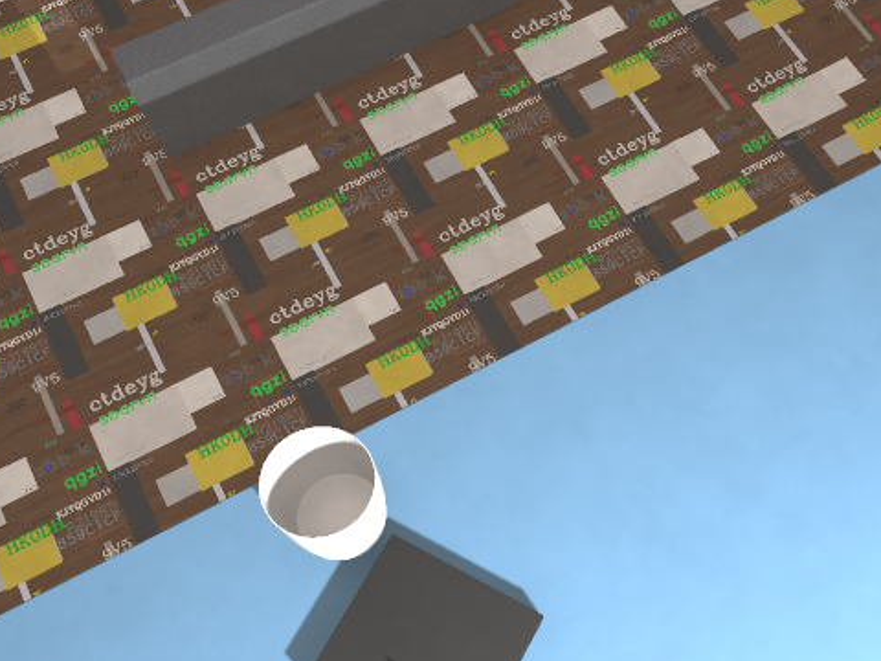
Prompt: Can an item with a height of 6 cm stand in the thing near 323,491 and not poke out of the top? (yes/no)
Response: Yes.

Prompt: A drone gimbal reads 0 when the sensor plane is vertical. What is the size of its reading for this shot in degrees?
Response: Approximately 64 degrees.

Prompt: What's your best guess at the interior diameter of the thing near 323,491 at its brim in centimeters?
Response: Approximately 10 cm.

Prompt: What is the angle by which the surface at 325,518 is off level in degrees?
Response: Approximately 0 degrees.

